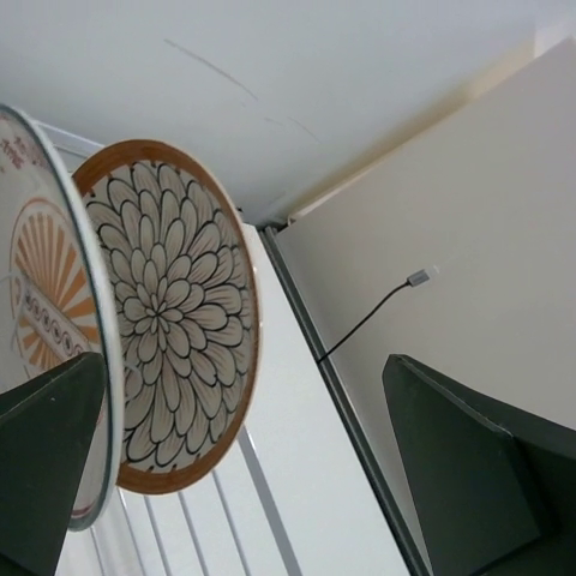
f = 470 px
The petal plate at pixel (174, 312) has a depth from the camera of 29.3 centimetres.
Aligning the TCP with the petal plate at pixel (174, 312) requires a shift to the left.
